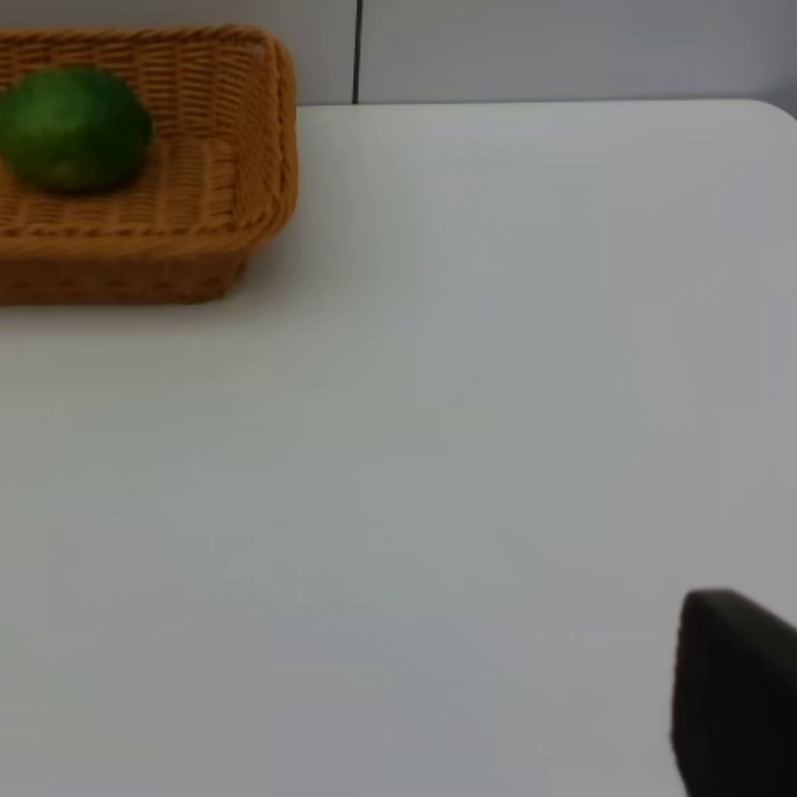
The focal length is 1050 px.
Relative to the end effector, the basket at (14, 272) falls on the left.
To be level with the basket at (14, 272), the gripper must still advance 41.0 centimeters.
